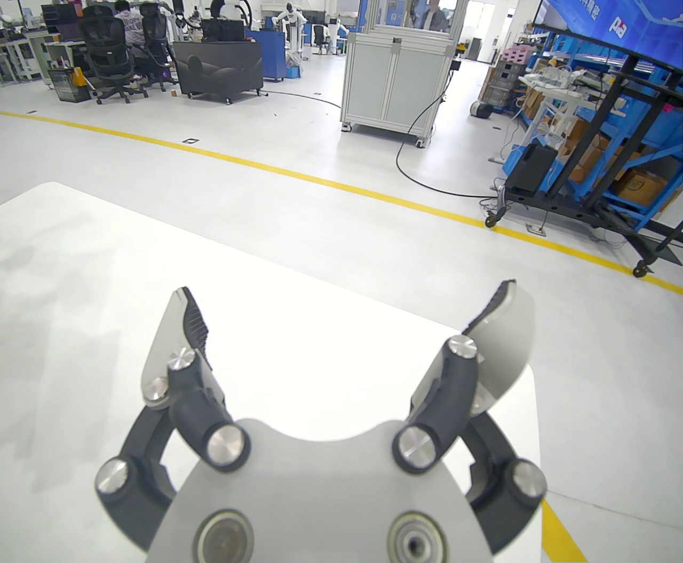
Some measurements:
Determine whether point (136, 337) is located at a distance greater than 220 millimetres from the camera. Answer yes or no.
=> yes
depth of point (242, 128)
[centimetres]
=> I'd say 249.5 centimetres.
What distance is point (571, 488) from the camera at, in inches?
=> I'd estimate 26.6 inches.
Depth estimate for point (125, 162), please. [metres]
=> Roughly 1.874 metres.
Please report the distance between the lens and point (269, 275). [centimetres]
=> I'd estimate 39.6 centimetres.
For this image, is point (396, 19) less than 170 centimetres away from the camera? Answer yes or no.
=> no
